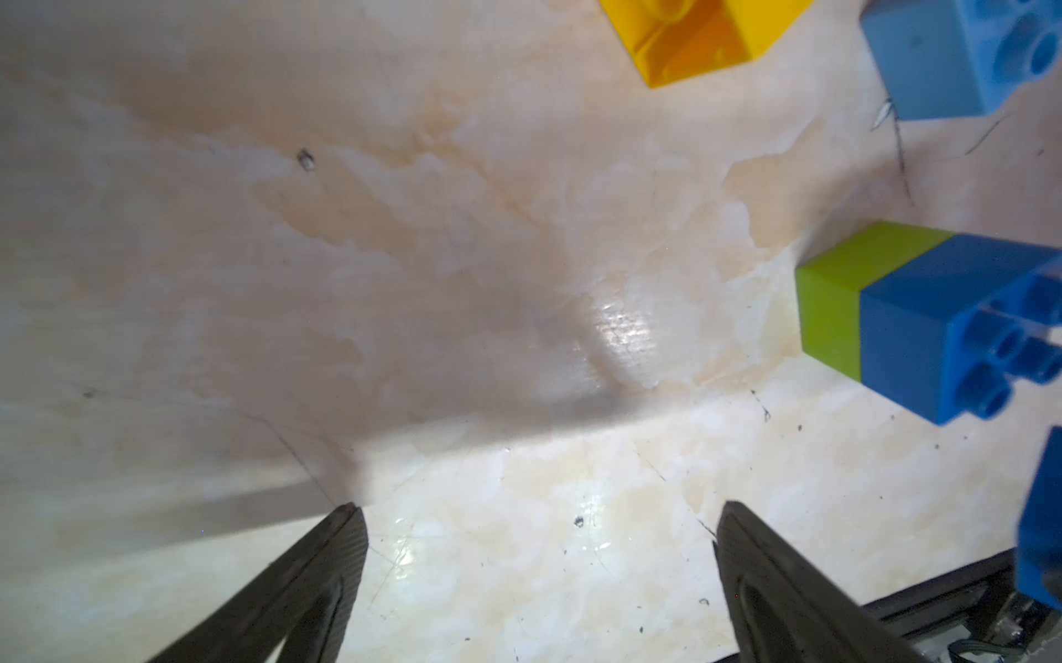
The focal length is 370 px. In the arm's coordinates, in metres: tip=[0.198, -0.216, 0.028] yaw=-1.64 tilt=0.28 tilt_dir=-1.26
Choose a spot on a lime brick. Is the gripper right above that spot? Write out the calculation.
Lime brick: at (879, 250)
Going straight down, the gripper lands at: (518, 469)
Gap right in the picture ~ 0.101 m
Gap up in the picture ~ 0.060 m
Picture right, in the arm's axes = (cos(yaw), sin(yaw)) = (cos(-1.64), sin(-1.64)) = (-0.069, -0.998)
Picture up, in the arm's axes = (-sin(yaw), cos(yaw)) = (0.998, -0.069)
Move = gap right * picture right + gap up * picture up = 0.101 * (-0.069, -0.998) + 0.060 * (0.998, -0.069) = (0.053, -0.105) m
Goal = tip + move = (0.198, -0.216) + (0.053, -0.105) = (0.251, -0.321) m
Length of the move = sqrt(0.053**2 + (-0.105)**2) = 0.118 m
Lined up (within 0.02 m)? 0.118 >= 0.02, so no
